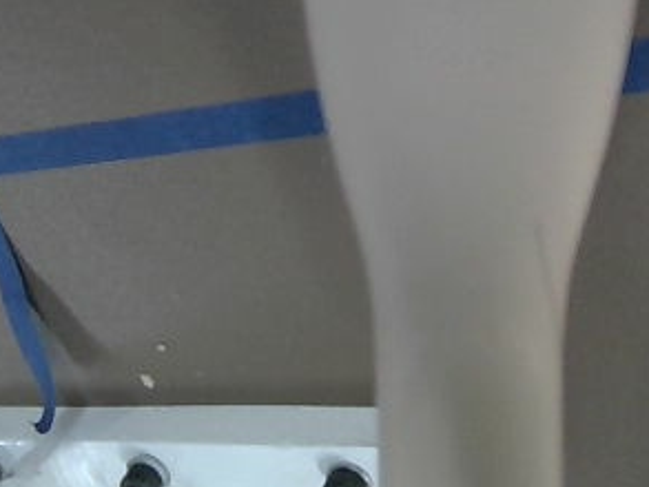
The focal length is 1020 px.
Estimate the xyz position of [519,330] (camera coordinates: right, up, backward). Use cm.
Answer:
(2.6, -1.2, -13.8)

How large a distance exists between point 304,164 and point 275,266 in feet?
0.100

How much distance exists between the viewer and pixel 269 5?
19.8cm

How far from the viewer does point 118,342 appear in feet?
0.896

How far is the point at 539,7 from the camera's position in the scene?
13.9cm

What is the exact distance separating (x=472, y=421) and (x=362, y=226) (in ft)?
0.108

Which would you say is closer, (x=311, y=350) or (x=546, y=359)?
(x=546, y=359)

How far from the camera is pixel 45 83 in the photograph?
0.231 m

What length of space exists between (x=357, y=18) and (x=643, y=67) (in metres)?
0.060

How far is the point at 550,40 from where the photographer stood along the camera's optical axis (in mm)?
140

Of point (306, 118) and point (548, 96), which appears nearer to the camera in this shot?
point (548, 96)

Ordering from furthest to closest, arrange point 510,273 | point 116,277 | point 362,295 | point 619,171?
point 116,277 → point 362,295 → point 619,171 → point 510,273

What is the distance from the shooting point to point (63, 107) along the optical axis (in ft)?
0.765

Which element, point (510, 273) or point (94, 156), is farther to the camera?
point (94, 156)

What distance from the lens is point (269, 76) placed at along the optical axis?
0.207 m

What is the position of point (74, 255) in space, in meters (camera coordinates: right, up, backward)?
(-0.062, -0.003, -0.260)

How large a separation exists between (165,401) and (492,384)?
16.1 centimetres

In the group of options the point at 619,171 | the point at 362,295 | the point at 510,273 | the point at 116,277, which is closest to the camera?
the point at 510,273

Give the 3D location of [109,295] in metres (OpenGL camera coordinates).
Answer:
(-0.054, -0.013, -0.264)

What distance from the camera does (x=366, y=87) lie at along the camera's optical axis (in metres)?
0.145

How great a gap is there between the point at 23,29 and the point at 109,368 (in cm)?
9.8

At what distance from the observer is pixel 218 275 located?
0.805 feet

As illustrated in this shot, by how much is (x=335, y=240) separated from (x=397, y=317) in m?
0.085
